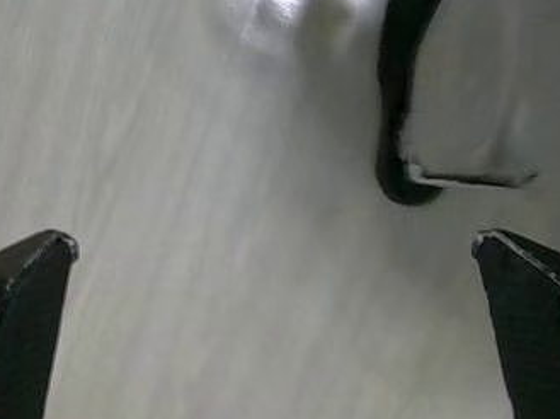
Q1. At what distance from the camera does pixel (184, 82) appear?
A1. 58.9cm

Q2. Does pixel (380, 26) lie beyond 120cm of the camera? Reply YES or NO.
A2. NO

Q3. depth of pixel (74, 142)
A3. 59.5cm

